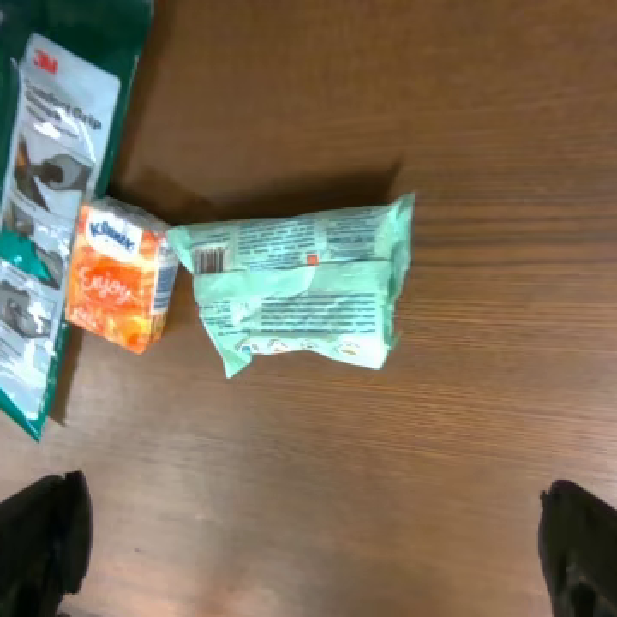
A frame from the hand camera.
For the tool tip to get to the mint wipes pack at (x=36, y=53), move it 14 cm left, 7 cm up and 25 cm forward.
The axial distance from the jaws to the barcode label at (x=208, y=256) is 18 cm.
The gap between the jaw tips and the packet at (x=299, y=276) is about 16 cm.
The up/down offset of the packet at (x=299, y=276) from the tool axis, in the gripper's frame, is 2 cm down.
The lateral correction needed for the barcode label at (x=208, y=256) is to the left.
